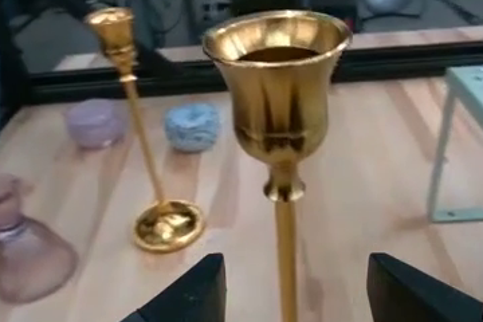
tool-frame up/down offset to the stem at column 287, row 219	0.7 centimetres up
